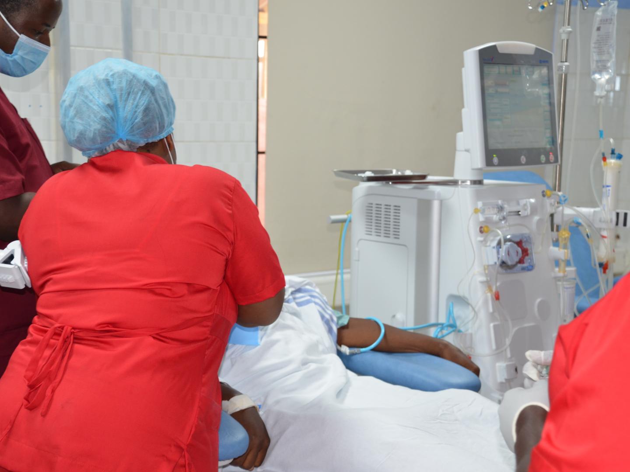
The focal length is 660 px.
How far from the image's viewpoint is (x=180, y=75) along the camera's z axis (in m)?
2.65

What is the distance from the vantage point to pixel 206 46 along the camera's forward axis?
8.77ft

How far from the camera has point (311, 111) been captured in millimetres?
3416

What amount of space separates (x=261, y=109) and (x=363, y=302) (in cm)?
125

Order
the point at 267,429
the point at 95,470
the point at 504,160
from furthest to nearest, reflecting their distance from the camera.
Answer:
the point at 504,160
the point at 267,429
the point at 95,470

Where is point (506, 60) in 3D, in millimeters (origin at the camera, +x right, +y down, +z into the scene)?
(634, -583, 2195)

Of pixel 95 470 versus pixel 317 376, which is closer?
pixel 95 470

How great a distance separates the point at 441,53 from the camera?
12.3 feet

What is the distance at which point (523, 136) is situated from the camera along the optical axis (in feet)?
7.41

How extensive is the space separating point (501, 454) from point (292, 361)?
59 cm

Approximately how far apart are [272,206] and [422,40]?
127cm

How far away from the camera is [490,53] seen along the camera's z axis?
7.04ft

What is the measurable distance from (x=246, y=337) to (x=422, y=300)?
0.84 m

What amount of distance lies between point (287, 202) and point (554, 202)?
57.2 inches

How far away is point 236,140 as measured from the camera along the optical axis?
280cm

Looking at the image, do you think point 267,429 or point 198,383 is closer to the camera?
point 198,383

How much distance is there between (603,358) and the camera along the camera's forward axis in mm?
691

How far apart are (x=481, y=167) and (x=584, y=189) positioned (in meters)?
2.48

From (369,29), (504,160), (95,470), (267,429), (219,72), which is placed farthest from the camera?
(369,29)

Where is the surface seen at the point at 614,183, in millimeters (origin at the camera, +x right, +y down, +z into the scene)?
(1062, -187, 2347)

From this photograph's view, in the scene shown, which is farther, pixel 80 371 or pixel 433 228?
pixel 433 228

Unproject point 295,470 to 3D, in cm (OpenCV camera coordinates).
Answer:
(-4, 54, 152)

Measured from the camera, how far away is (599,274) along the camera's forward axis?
2388 mm
